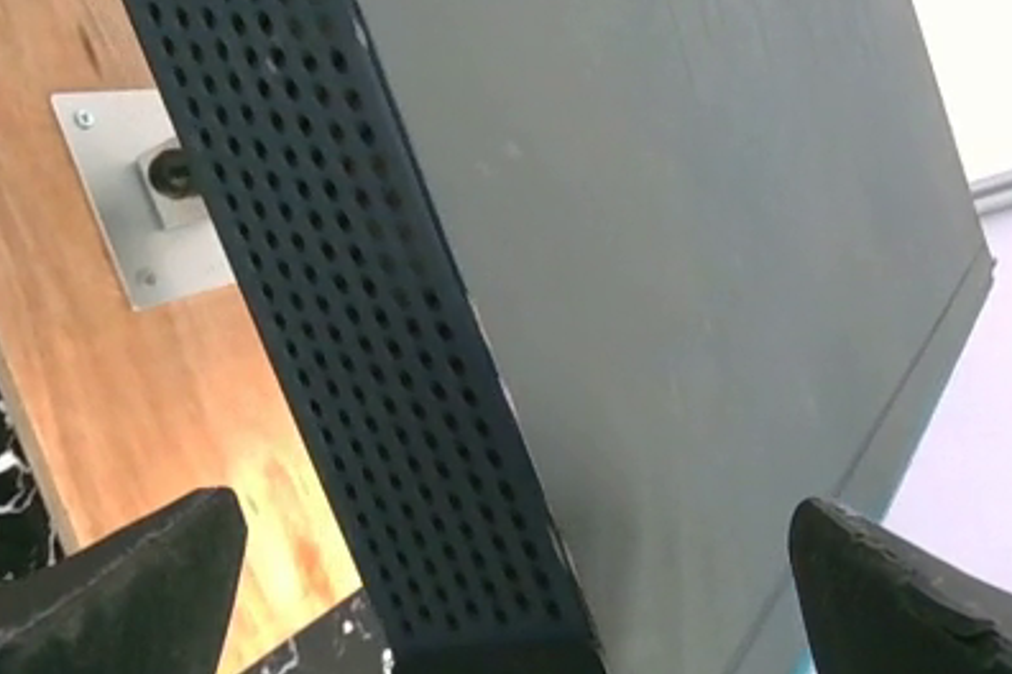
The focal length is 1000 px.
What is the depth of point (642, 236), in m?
0.187
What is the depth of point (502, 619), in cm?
15.5
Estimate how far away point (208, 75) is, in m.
0.148
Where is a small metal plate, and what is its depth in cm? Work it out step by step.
Location: (144, 195)
Edges: (102, 93), (184, 296)
Size in pixels = √((184 - 102)² + (296 - 93)²) = 219 px
True size ≈ 9.9 cm
Depth = focal length × true size / size in pixels = 1000 × 9.9 / 219 = 45.2 cm
